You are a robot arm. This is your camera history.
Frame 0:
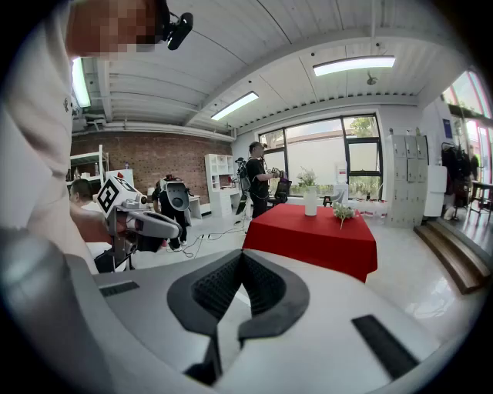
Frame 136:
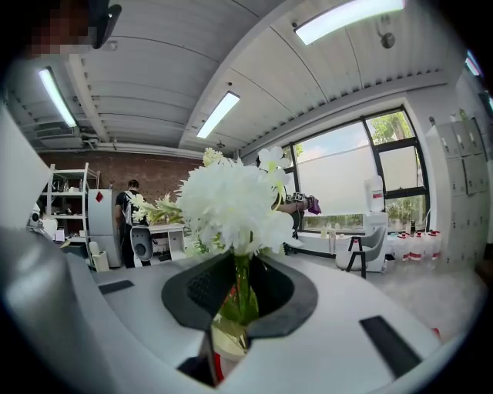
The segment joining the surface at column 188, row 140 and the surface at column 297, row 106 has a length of 2.70 metres.
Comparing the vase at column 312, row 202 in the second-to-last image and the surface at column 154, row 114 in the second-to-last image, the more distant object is the surface at column 154, row 114 in the second-to-last image.
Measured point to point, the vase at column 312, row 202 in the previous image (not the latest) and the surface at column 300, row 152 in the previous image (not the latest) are 2.95 metres apart.
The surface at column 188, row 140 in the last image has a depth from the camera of 2.82 metres.
